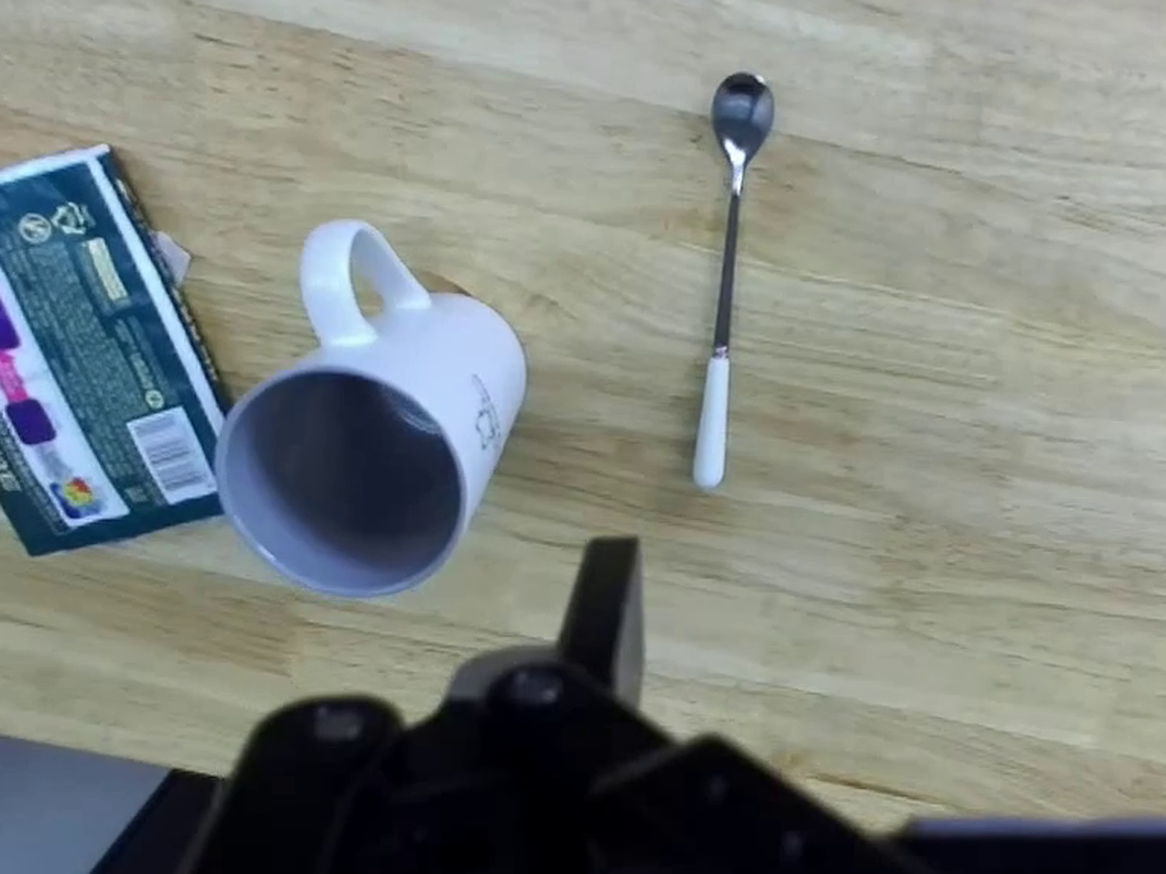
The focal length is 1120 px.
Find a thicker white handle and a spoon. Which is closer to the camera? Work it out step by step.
Thicker white handle: pixel (709, 452), depth ≈ 48.6 cm
Spoon: pixel (742, 98), depth ≈ 42.6 cm
Depths: 42.6 < 48.6
Closer: spoon
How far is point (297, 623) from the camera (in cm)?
54.2
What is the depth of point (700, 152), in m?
0.448
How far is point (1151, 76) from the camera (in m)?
0.430
